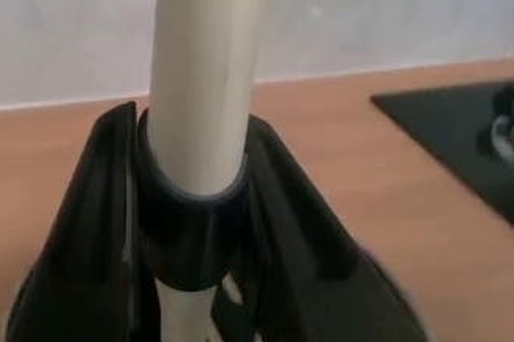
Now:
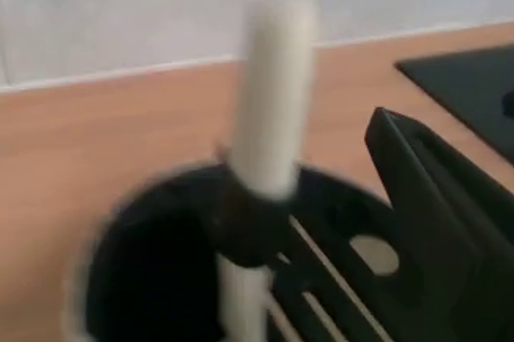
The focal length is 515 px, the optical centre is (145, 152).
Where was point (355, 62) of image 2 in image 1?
[331, 95]
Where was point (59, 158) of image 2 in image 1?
[23, 183]
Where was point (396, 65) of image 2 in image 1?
[372, 99]
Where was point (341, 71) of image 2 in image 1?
[317, 104]
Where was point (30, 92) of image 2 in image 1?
[0, 114]
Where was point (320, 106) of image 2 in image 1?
[294, 138]
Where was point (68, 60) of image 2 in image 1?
[41, 84]
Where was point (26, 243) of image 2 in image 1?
out of view
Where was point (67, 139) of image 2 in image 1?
[33, 164]
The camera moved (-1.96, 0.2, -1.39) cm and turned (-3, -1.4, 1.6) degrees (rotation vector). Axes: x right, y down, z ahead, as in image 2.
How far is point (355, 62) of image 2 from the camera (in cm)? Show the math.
Match in image 1: (331, 95)
Lens distortion: small
With the camera's turn undone = (331, 95) rotated by (3, 1.4, -1.6) degrees = (345, 61)
Shift in x = 345 − 355 = -10 px
Pixels from centre = 345 − 145 = 200 px
Depth = (focal length × move right − pixels from centre × move ahead) ÷ shift = (515 × (-1.96) − 200 × (-1.39)) ÷ (-10) = (-1009.4 − (-278)) ÷ (-10) = -731.4 ÷ (-10) = 73.1 cm
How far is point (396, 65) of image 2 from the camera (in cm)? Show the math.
Match in image 1: (372, 99)
Lens distortion: small
With the camera's turn undone = (372, 99) rotated by (3, 1.4, -1.6) degrees = (387, 64)
Shift in x = 387 − 396 = -9 px, too small to triangulate
Estimated depth ≈ 71.2 cm
